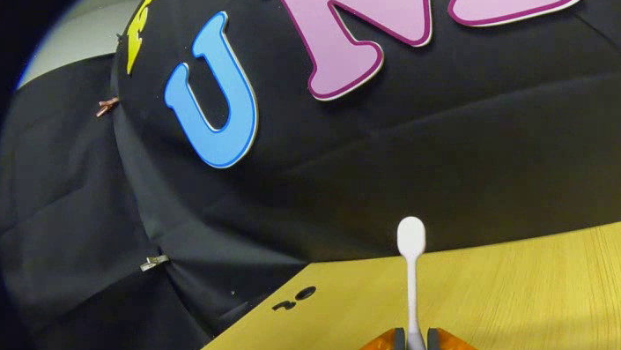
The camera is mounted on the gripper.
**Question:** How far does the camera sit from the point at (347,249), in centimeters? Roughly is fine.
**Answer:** Around 55 cm.

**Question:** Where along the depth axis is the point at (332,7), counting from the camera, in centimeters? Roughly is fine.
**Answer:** It's about 31 cm away.

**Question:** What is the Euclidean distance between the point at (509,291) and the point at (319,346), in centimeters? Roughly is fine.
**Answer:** They're about 27 cm apart.

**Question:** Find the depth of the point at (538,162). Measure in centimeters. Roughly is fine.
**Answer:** Somewhere near 25 cm.

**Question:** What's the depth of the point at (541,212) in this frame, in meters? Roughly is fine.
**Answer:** 0.27 m.

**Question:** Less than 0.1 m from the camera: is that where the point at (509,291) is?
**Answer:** no

